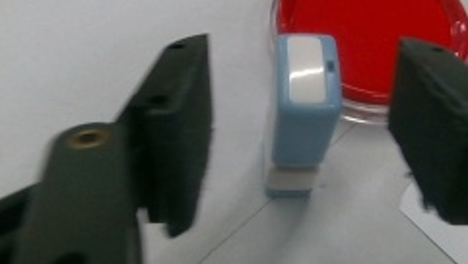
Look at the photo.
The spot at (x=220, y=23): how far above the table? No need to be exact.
about 0.00m
